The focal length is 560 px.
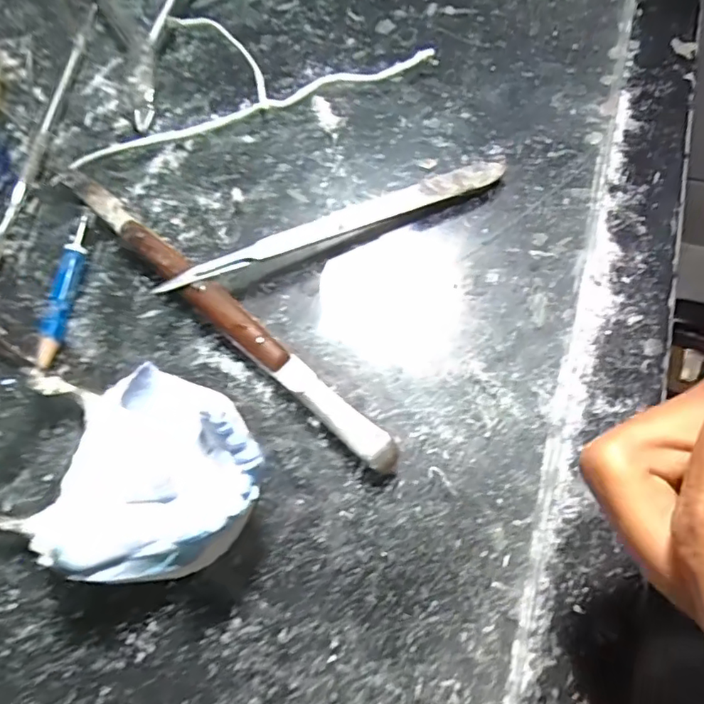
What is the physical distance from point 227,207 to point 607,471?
0.166m

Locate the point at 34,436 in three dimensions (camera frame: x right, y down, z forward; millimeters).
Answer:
(-107, 28, 187)

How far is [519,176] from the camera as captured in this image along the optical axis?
220mm

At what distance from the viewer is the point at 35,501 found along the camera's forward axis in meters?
0.179

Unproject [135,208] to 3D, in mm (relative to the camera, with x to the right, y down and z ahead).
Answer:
(-86, -57, 221)

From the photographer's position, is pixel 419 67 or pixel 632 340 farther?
pixel 419 67

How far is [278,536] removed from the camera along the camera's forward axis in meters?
0.172

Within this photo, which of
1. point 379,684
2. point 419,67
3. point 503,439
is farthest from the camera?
point 419,67

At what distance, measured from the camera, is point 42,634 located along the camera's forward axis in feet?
0.536

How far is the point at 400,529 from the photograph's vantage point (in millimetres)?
171

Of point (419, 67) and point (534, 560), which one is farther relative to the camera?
point (419, 67)

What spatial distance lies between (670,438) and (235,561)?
124 mm

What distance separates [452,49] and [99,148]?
160mm

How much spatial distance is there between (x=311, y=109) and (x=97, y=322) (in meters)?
0.124

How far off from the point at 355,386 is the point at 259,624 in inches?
3.08

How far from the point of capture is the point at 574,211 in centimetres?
21.3

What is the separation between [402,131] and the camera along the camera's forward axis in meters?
0.233

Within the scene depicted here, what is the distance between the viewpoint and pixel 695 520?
0.332 feet

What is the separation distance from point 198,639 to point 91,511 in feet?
0.159

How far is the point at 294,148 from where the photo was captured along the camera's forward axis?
0.755ft

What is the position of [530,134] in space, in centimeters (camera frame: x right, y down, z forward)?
(7.2, -8.8, 22.6)

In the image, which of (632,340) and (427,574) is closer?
(427,574)

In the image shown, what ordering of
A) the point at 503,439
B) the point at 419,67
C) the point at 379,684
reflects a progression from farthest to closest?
the point at 419,67 → the point at 503,439 → the point at 379,684
